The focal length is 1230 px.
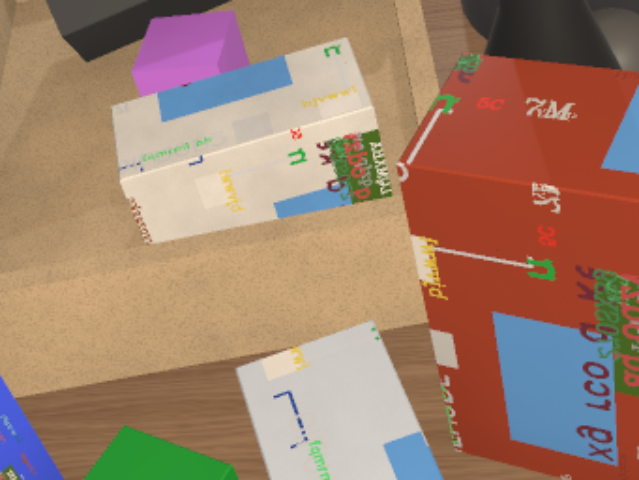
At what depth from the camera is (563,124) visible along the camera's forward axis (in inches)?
17.10

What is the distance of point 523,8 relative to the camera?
1.540 feet

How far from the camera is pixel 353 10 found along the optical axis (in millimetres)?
820

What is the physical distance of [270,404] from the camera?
50.3 cm

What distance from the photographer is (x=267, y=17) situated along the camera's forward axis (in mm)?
835

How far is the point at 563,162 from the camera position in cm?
42.1

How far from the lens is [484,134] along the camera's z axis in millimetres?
439
